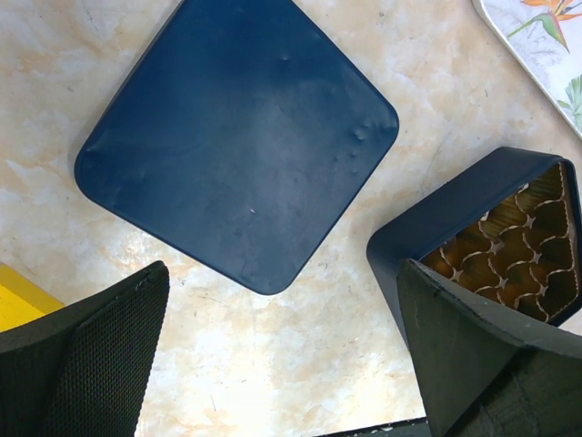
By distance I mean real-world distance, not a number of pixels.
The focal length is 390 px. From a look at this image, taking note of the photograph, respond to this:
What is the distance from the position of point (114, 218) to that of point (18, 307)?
0.08m

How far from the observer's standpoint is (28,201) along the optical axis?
0.25 meters

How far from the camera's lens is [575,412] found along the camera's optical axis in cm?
6.1

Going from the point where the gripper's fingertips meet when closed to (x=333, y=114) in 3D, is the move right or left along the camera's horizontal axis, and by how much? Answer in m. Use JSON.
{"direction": "right", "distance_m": 0.035}

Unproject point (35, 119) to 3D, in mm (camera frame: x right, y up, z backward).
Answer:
(-157, 60, -235)

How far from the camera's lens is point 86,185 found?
9.75 inches

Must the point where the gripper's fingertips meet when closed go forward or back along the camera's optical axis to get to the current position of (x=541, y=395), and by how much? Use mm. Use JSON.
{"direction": "back", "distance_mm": 82}

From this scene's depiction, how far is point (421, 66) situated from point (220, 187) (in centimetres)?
19.2

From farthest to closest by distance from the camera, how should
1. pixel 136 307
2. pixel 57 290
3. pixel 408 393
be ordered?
pixel 408 393 > pixel 57 290 > pixel 136 307

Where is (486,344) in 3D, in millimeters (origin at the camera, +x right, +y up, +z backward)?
(42, -27, -84)

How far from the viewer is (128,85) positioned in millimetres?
241

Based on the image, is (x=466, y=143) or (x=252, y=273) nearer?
(x=252, y=273)

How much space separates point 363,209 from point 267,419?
22.0 centimetres

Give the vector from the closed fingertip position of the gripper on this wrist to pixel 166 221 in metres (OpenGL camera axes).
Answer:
(-0.084, 0.017, -0.126)

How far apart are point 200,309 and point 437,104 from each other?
0.26 meters

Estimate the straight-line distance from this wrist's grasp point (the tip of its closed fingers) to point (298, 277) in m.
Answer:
0.19

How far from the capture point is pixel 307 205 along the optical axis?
31.2 cm

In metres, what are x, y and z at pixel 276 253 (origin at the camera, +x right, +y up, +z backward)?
(-0.012, -0.028, -0.315)

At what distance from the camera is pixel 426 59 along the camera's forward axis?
0.32 m

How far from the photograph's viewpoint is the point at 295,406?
384 millimetres

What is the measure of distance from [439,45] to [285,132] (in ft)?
0.50

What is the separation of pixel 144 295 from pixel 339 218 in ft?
0.77

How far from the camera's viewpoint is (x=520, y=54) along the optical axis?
0.35 m

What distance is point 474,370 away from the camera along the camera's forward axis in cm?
9.0

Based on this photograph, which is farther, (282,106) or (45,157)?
(282,106)

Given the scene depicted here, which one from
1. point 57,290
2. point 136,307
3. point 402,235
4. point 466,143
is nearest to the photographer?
point 136,307

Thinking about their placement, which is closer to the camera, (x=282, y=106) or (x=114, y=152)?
(x=114, y=152)
